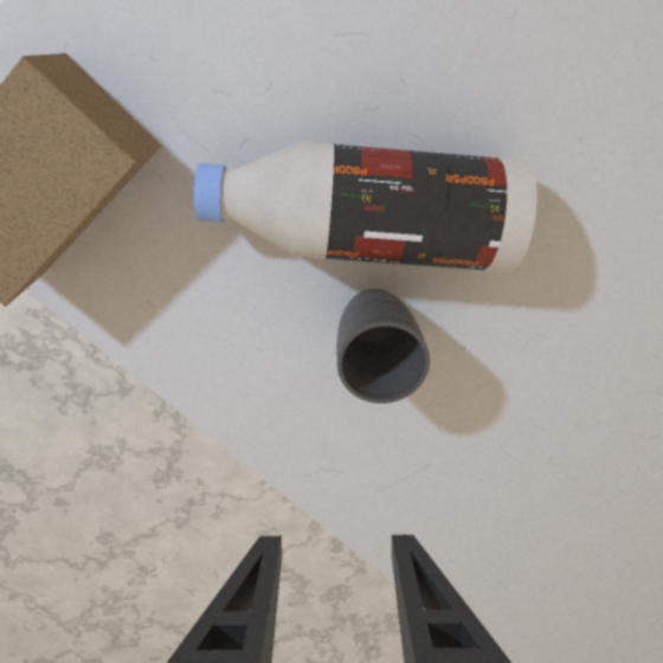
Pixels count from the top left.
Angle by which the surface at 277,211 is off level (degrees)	27 deg
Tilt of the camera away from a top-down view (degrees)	26 deg
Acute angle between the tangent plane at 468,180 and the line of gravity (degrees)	45 deg
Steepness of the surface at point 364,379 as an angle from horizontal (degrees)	88 deg
